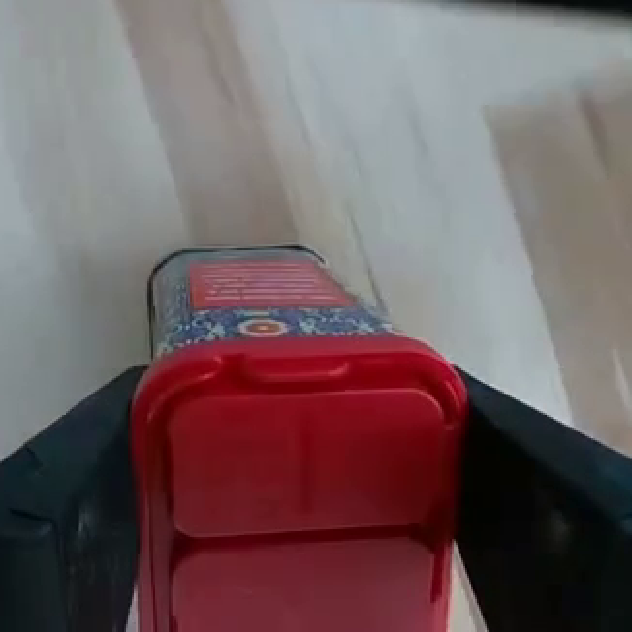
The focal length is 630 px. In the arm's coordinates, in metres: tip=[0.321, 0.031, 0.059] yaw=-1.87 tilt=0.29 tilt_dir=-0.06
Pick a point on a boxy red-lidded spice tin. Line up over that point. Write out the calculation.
Boxy red-lidded spice tin: pixel (295, 458)
Where the gripper would land: (294, 393)
Offset right in the image ≈ -0.001 m
Offset up in the image ≈ -0.001 m
Image right, in the arm's axes = (cos(yaw), sin(yaw)) = (cos(-1.87), sin(-1.87)) = (-0.295, -0.956)
Image up, in the arm's axes = (-sin(yaw), cos(yaw)) = (0.956, -0.295)
Move = offset right × image right + offset up × image up = -0.001 × (-0.295, -0.956) + (-0.001) × (0.956, -0.295) = (-0.001, 0.001) m
New position = tip + move = (0.321, 0.031) + (-0.001, 0.001) = (0.320, 0.032) m
Distance to move = √((-0.001)² + 0.001²) = 0.001 m
Lined up already (within 0.02 m)? 0.001 < 0.02, so yes
